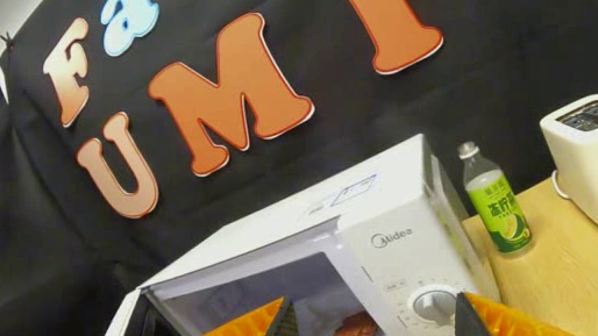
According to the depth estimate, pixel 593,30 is 56.1 cm from the camera.
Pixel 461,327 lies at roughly 13.0 cm from the camera.
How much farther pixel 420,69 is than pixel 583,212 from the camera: 27.8 cm.
